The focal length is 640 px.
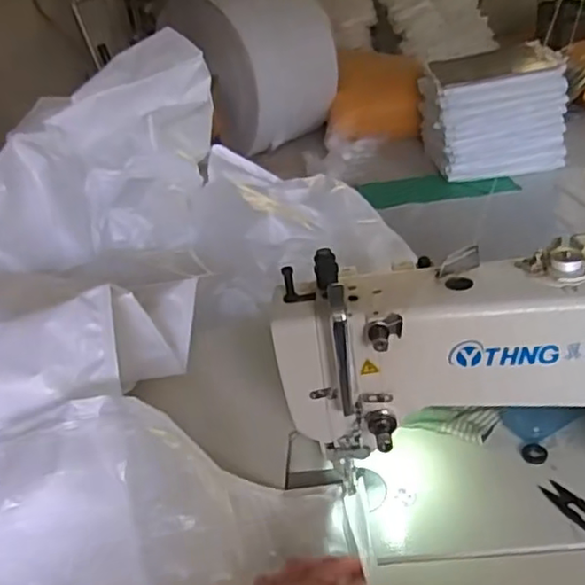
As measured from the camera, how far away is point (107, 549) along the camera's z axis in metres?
0.545

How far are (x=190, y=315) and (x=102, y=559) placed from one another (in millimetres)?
348

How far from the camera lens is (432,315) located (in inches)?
18.72

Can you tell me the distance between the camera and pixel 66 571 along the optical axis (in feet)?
1.786

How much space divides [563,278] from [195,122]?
3.832ft

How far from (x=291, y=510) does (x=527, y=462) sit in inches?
9.70

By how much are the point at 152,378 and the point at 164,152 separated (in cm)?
74.7

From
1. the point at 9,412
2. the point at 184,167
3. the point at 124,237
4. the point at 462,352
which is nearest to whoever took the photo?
the point at 462,352

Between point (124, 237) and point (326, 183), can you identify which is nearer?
point (124, 237)

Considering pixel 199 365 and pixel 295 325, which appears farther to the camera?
pixel 199 365

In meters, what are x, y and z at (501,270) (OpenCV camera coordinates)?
(0.170, -0.018, 0.512)

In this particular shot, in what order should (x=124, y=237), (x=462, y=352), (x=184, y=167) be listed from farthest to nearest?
(x=184, y=167) > (x=124, y=237) > (x=462, y=352)

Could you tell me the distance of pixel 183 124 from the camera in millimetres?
1478

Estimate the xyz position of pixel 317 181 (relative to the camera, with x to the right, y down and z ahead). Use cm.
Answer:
(6.4, -27.5, 160.0)

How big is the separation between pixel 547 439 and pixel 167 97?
3.610 feet

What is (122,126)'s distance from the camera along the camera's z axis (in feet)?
4.638

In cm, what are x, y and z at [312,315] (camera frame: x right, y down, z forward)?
(1.6, 1.8, 49.7)

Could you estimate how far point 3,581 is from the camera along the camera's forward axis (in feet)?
1.748

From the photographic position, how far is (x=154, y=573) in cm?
48.1

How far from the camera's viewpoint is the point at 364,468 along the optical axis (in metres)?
0.644

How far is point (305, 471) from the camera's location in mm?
660

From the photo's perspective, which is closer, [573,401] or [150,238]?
[573,401]

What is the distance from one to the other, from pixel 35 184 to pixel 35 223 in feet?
0.259
